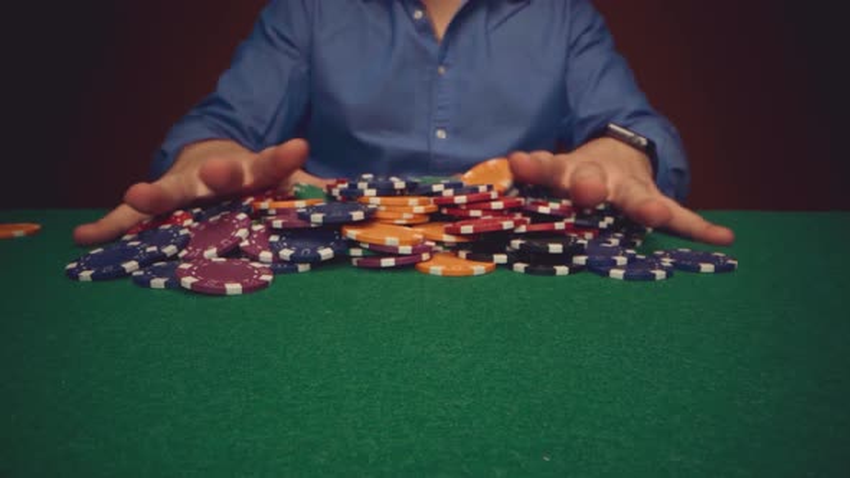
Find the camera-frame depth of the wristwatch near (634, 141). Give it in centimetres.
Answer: 42.5 centimetres
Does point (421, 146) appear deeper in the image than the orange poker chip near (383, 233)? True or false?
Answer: True
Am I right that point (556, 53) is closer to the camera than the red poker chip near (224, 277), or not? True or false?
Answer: False
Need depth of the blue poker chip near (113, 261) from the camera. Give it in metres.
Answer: 0.317 metres
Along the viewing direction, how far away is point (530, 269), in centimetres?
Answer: 32.1 centimetres
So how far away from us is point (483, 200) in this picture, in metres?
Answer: 0.350 metres
